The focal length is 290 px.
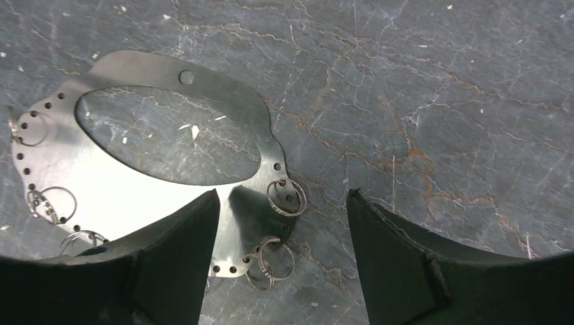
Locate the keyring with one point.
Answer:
(135,193)

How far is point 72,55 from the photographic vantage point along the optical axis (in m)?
0.17

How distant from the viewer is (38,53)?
17.2 cm

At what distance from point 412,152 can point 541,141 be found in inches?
2.94

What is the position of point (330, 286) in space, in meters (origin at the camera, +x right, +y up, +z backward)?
(0.026, -0.071, -0.169)

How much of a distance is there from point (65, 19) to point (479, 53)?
24.4cm

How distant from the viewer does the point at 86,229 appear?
6.76 inches

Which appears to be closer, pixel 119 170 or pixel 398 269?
pixel 398 269

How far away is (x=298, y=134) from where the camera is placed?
0.17 m

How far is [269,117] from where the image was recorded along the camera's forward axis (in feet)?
0.56

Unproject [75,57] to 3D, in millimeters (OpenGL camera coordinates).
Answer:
(-125, 63, -172)

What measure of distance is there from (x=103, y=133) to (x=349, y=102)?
145 mm

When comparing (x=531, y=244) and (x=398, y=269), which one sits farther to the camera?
(x=531, y=244)

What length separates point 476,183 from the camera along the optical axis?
168mm

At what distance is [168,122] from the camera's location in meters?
0.17

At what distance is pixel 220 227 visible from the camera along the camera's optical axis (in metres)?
0.17

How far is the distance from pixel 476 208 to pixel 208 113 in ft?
0.54
